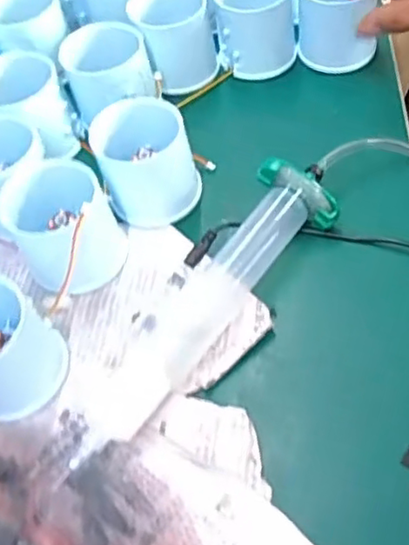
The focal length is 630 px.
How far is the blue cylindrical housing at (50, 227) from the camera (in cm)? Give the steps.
Edge pixels: (32, 165), (99, 289)
Physical size ≈ 7.6 cm
Size in pixels = sqrt((99 - 32)^2 + (289 - 165)^2) = 141 px
Depth = focal length * physical size / size in pixels = 630 * 7.6 / 141 = 34.0 cm
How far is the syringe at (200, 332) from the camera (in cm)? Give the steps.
Edge pixels: (319, 176), (64, 474)
Physical size ≈ 20.0 cm
Size in pixels = sqrt((319 - 64)^2 + (474 - 176)^2) = 392 px
Depth = focal length * physical size / size in pixels = 630 * 20.0 / 392 = 32.1 cm
